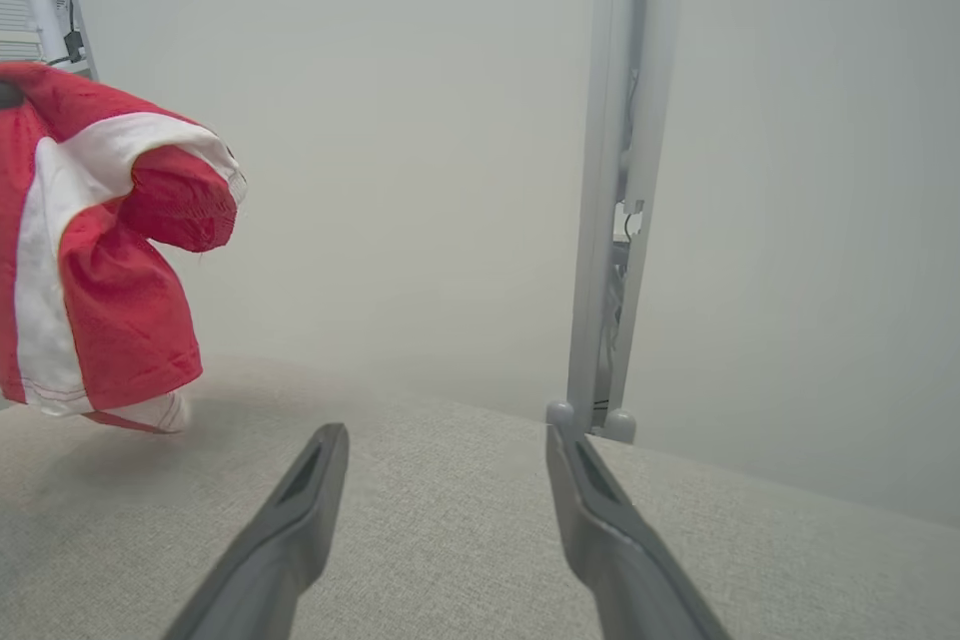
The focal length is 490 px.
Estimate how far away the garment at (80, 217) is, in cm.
25.6
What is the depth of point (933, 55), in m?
0.363
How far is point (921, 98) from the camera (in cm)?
37.8
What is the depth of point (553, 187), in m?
0.554
